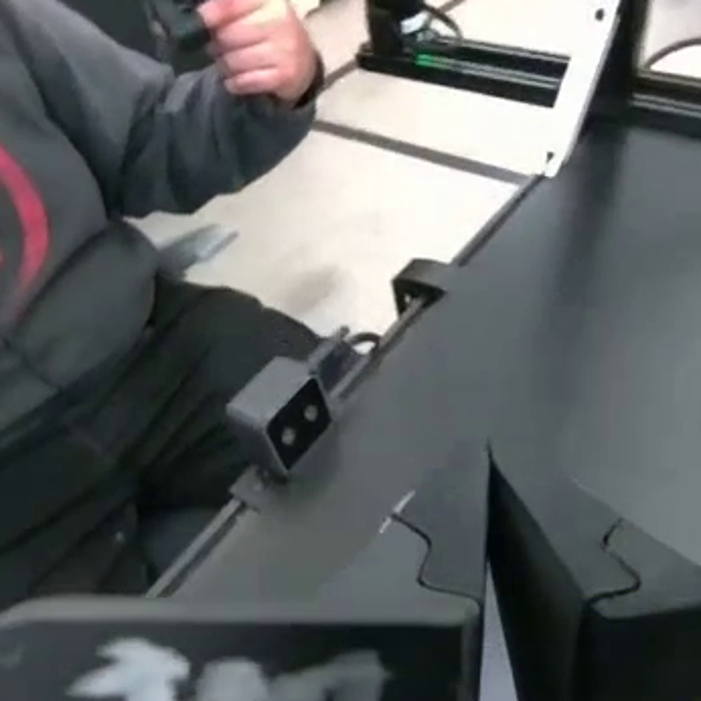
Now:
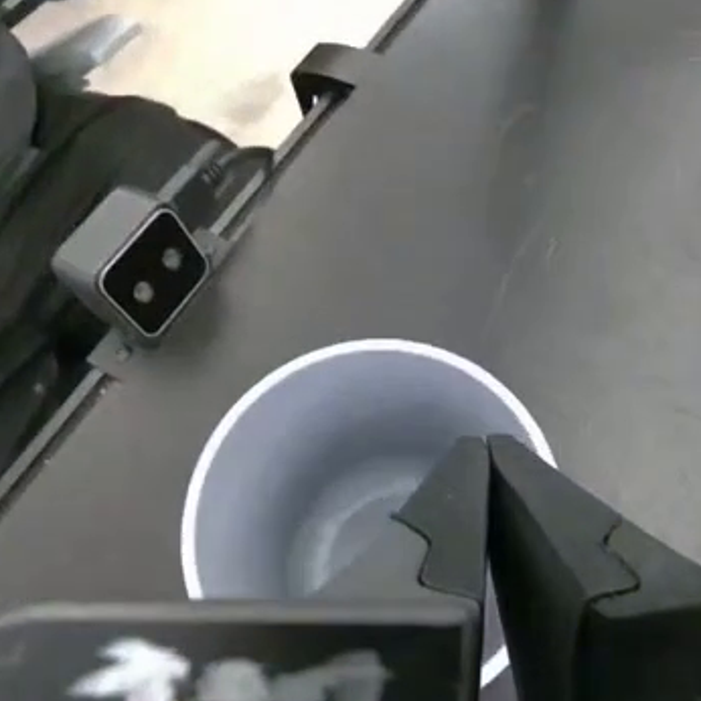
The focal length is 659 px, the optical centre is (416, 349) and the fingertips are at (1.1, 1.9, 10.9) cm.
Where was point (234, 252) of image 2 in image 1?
[348, 412]
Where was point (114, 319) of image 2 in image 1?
[260, 456]
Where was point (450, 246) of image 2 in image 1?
[522, 415]
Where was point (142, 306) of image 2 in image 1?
[286, 447]
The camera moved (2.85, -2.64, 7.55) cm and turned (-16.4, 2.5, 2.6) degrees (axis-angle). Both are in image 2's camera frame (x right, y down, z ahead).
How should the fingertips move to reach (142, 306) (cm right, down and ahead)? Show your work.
Same point in image 1: (286, 447)
Lens distortion: small
Without the rotation = (286, 447) rotated by (16.4, -2.5, -2.6) degrees = (256, 264)
Parallax in x = 256 - 142 = 114 px
Pixels from centre = 256 - 416 = -160 px
Depth = (focal length · move right - pixels from centre · move ahead) / parallax = (659 · 2.85 - (-160) · 7.55) / 114 = (1878.15 - (-1208)) / 114 = 3086.15 / 114 = 27.1 cm
Right of the camera = (x - centre x) · depth / focal length = (142 - 416) · 27.1 / 659 = -11.3 cm
Down from the camera = (y - centre y) · depth / focal length = (306 - 349) · 27.1 / 659 = -1.8 cm
From the fingertips = (right, down, depth) - fingertips = (-11.3, -1.8, 27.1) - (1.1, 1.9, 10.9) = (-12.4, -3.7, 16.2) cm
If I closed now, would that point be between the fingertips? no
